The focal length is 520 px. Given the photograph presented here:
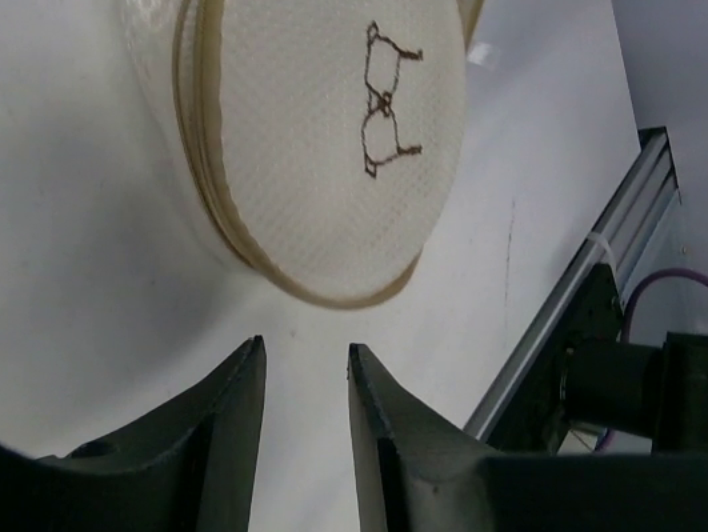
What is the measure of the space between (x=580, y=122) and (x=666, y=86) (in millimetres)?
157

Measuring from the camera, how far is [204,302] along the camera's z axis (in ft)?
0.642

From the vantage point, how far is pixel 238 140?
148 millimetres

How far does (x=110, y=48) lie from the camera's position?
0.557 feet

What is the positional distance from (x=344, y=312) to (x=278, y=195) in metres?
0.095

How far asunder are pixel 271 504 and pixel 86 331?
11.2 cm

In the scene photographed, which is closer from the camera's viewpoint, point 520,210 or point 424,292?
point 424,292

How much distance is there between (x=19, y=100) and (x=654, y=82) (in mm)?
534

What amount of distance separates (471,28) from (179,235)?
0.537 ft

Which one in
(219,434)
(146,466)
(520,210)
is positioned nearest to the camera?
(146,466)

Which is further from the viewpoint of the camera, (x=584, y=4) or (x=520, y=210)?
(x=584, y=4)

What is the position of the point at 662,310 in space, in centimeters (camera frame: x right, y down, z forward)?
(33.0, 4.8, 57.2)

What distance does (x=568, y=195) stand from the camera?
0.405 metres

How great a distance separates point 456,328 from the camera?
1.024 feet

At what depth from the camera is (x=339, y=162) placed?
0.615 ft

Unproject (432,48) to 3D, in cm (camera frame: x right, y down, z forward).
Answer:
(3.2, -9.0, 22.1)

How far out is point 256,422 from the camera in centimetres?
12.7

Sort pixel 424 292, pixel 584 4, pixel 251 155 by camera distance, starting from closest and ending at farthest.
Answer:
pixel 251 155 → pixel 424 292 → pixel 584 4

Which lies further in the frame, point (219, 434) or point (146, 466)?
point (219, 434)

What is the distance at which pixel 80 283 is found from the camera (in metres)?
0.165

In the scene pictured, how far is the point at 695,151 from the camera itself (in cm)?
52.7

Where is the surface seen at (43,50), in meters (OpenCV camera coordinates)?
(-0.095, -0.066, 0.156)

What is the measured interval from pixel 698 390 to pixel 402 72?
24.8 cm
